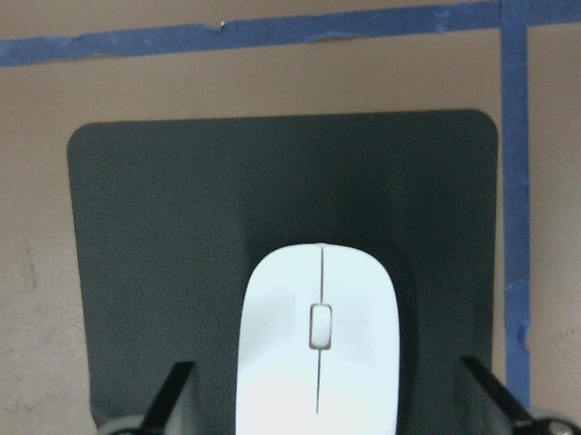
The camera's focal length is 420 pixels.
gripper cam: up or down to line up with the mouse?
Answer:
up
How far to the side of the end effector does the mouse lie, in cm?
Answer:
left by 0.2 centimetres
